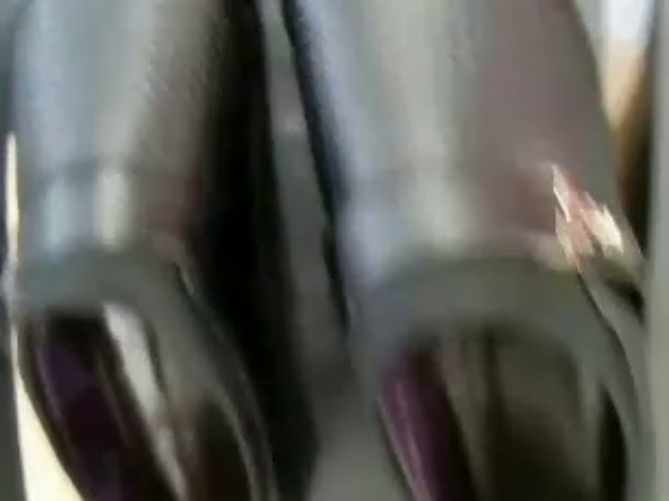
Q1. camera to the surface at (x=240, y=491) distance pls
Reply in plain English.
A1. I'd say 8.2 inches.

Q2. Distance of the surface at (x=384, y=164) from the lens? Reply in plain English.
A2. It's about 7.4 inches away.

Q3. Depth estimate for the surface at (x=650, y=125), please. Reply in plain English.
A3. Estimated at 9.9 inches.

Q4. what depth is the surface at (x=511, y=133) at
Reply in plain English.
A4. It's about 7.3 inches away.

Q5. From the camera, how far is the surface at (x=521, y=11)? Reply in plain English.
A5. Approximately 7.7 inches.

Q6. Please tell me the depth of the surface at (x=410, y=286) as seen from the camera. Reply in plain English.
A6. 7.0 inches.

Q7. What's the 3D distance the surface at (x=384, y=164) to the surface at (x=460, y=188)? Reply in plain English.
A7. Looks like 0.8 inches.

